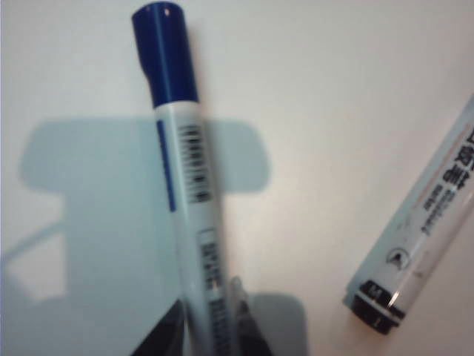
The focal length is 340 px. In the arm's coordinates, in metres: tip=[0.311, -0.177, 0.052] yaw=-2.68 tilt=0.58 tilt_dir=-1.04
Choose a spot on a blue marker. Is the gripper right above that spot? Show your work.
Blue marker: pixel (158, 22)
Where the gripper would land: (213, 306)
Offset right in the image ≈ -0.018 m
Offset up in the image ≈ 0.085 m
Image right, in the arm's axes = (cos(yaw), sin(yaw)) = (cos(-2.68), sin(-2.68)) = (-0.895, -0.445)
Image up, in the arm's axes = (-sin(yaw), cos(yaw)) = (0.445, -0.895)
Move = offset right × image right + offset up × image up = -0.018 × (-0.895, -0.445) + 0.085 × (0.445, -0.895) = (0.054, -0.068) m
Target = tip + move = (0.311, -0.177) + (0.054, -0.068) = (0.365, -0.245) m
Distance to move = √(0.054² + (-0.068)²) = 0.087 m
Lined up (within 0.02 m)? 0.087 ≥ 0.02, so no
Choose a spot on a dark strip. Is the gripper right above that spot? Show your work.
Dark strip: pixel (160, 125)
Where the gripper would land: (213, 306)
Offset right in the image ≈ -0.018 m
Offset up in the image ≈ 0.054 m
Image right, in the arm's axes = (cos(yaw), sin(yaw)) = (cos(-2.68), sin(-2.68)) = (-0.895, -0.445)
Image up, in the arm's axes = (-sin(yaw), cos(yaw)) = (0.445, -0.895)
Move = offset right × image right + offset up × image up = -0.018 × (-0.895, -0.445) + 0.054 × (0.445, -0.895) = (0.040, -0.040) m
Target = tip + move = (0.311, -0.177) + (0.040, -0.040) = (0.351, -0.217) m
Distance to move = √(0.040² + (-0.040)²) = 0.057 m
Lined up (within 0.02 m)? 0.057 ≥ 0.02, so no
